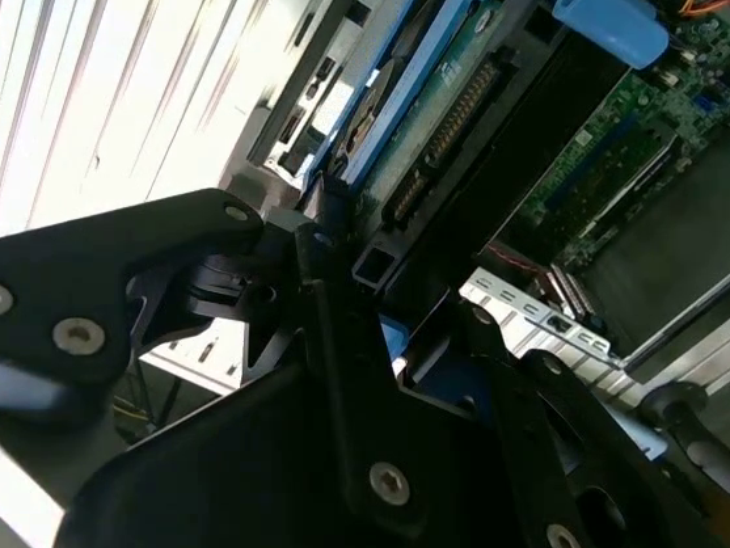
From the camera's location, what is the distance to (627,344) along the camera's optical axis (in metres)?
0.43

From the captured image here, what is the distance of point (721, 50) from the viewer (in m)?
0.44

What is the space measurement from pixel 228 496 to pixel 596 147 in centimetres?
49.6

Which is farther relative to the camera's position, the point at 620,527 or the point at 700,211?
the point at 700,211

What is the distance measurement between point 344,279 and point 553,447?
5.0 centimetres

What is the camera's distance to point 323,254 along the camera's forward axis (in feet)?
0.38

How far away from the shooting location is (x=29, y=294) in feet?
0.23

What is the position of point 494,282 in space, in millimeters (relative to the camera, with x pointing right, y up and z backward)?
(93, -6, -377)

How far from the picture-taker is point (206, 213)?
0.11m

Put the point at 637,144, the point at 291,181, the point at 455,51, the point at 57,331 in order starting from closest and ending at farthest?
the point at 57,331
the point at 455,51
the point at 291,181
the point at 637,144

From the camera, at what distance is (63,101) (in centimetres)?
47.6

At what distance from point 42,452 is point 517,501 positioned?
6.5 cm

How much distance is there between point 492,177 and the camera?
0.379ft

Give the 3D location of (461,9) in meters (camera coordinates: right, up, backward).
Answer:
(0.025, 0.068, -0.133)

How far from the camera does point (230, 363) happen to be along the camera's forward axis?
662 millimetres

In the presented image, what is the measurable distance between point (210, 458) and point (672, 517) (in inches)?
3.13

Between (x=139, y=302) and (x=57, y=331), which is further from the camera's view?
(x=139, y=302)

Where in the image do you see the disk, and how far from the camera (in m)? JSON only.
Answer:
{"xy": [450, 105], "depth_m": 0.118}
